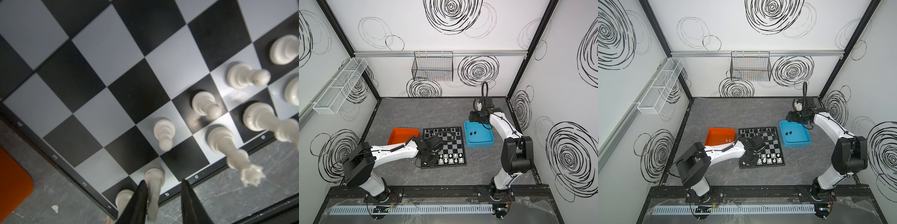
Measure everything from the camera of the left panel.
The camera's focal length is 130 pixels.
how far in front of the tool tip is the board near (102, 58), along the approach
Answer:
That'd be 2.4 centimeters.
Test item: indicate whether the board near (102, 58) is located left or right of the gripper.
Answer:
Left.
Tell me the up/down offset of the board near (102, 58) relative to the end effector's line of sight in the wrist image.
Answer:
Estimate: 8.2 centimeters up.
